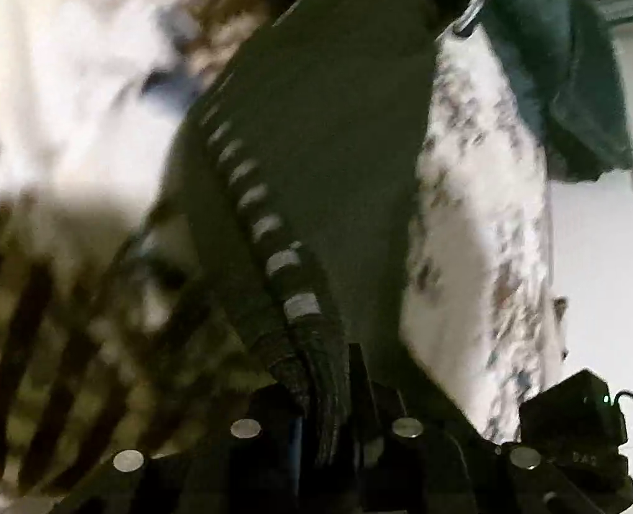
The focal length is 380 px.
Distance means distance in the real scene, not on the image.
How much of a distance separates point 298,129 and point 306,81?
0.133 feet

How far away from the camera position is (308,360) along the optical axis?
4.02 inches

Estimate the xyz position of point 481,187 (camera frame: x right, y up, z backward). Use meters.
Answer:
(0.255, 0.108, -0.548)

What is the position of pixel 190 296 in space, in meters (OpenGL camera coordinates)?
(-0.068, -0.021, -0.199)

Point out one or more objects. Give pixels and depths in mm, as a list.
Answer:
- dark garment [344,157]: 275 mm

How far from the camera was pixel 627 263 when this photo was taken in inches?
34.10

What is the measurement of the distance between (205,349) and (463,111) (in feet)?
1.736

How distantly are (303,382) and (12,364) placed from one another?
0.466 feet

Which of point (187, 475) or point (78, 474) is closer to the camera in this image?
point (187, 475)

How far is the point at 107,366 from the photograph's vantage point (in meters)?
0.164

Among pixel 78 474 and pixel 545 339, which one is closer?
pixel 78 474

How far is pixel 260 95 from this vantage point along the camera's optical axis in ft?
0.758

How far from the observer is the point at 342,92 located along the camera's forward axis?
0.276 m

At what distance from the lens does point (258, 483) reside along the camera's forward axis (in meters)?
0.070

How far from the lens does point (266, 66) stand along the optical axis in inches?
9.35

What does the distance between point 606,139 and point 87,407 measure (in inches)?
50.45

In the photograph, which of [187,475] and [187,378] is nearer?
[187,475]

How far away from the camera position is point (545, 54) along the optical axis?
770 millimetres
